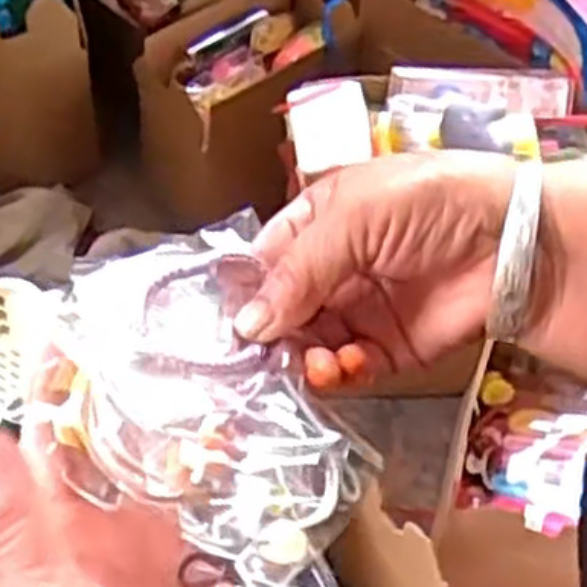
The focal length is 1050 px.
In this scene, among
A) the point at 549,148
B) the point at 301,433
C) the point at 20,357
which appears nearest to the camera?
the point at 301,433

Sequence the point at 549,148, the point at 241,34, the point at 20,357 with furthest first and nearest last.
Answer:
the point at 241,34, the point at 549,148, the point at 20,357

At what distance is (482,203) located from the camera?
34.7cm

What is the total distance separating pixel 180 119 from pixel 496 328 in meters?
0.584

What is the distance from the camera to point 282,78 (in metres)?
0.899

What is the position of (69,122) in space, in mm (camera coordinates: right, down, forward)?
(-213, -162, 978)

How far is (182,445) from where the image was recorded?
0.313 meters

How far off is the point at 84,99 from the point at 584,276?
70.7cm

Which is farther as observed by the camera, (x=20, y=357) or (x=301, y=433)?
(x=20, y=357)

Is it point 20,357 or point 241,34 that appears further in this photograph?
point 241,34

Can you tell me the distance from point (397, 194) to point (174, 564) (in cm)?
13.6

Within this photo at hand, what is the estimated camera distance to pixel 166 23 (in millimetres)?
930

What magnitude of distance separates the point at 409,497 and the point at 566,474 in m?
0.141

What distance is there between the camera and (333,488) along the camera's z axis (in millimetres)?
336

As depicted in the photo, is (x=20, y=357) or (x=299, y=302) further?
(x=20, y=357)

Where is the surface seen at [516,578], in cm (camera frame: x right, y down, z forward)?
(14.2, 18.2, 70.1)

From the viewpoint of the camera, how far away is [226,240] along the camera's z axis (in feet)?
1.201

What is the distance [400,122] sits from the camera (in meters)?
0.733

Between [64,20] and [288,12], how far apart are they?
0.720 ft

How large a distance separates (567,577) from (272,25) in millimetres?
554

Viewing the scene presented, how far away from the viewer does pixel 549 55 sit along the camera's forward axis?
2.726 ft

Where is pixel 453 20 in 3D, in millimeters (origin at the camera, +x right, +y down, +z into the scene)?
(137, -233, 888)

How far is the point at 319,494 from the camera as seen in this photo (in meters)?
0.333
